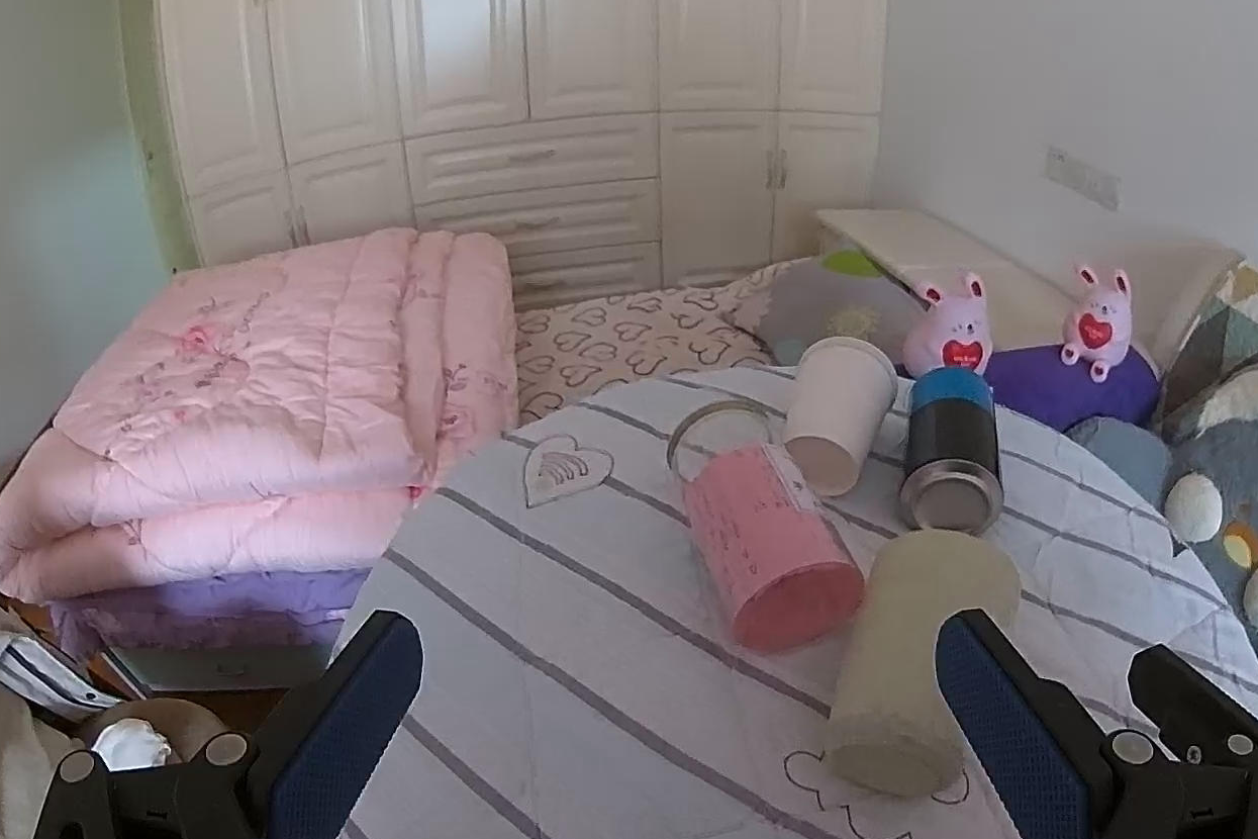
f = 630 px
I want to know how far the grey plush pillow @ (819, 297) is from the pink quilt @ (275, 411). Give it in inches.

Somewhere around 41.1in.

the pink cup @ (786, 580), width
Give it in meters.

roughly 0.058m

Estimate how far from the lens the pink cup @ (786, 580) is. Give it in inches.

I'd estimate 10.1in.

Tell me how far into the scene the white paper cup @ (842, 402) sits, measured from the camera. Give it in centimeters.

37.0cm or so.

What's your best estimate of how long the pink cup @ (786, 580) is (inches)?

Roughly 4.1in at its longest.

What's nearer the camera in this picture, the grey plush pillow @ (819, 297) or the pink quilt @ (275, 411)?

It's the pink quilt.

